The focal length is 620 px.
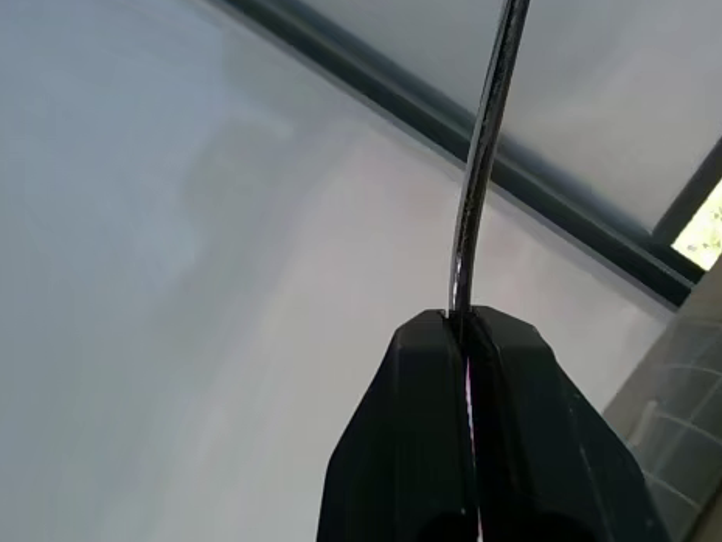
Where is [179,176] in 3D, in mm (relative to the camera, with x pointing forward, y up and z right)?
(726, 110, -211)

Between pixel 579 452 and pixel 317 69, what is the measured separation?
0.717 metres

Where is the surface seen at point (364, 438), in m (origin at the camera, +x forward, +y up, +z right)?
(0.071, -0.019, 0.000)

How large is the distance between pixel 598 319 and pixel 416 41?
40.7 cm

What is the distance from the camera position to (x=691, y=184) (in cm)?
72.1

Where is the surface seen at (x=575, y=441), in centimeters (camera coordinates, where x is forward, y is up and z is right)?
(6.5, -1.9, 2.3)

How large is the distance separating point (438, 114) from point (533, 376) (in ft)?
2.254

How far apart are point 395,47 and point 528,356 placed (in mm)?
708

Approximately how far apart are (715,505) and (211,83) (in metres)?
0.637

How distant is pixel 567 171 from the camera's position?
73.4 cm

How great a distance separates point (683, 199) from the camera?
722 mm

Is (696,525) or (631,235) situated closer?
(696,525)

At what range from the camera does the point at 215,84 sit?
2.349 ft

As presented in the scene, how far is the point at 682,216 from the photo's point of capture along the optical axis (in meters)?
0.719

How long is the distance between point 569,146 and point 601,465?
2.377 ft

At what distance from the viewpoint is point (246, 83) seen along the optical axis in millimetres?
718

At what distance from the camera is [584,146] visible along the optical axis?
0.729m

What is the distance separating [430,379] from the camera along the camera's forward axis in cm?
7.4

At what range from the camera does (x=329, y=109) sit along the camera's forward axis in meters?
0.726
